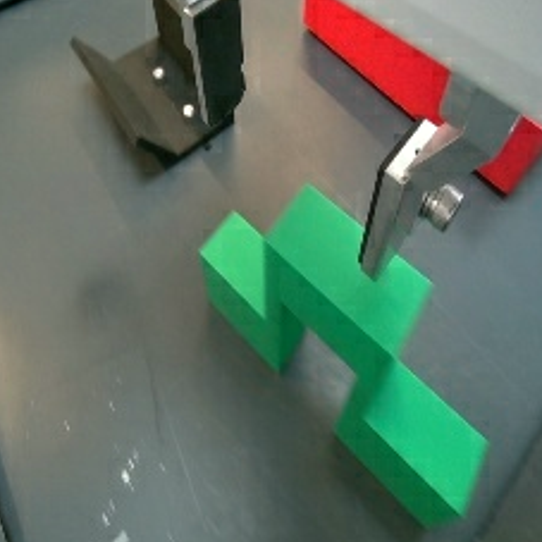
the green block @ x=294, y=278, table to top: 10 cm
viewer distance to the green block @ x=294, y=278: 15 cm
